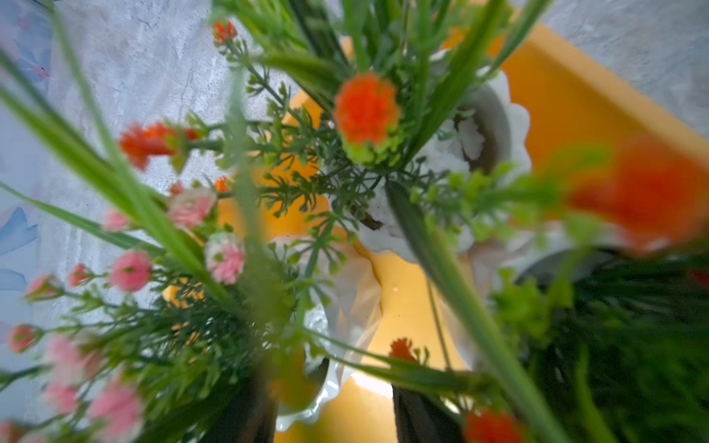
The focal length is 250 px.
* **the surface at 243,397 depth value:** 7 centimetres.
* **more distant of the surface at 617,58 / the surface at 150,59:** The surface at 150,59.
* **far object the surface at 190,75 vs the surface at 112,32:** The surface at 112,32.
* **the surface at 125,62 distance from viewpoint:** 27 centimetres.
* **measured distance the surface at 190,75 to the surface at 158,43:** 6 centimetres.
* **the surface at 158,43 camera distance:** 25 centimetres.
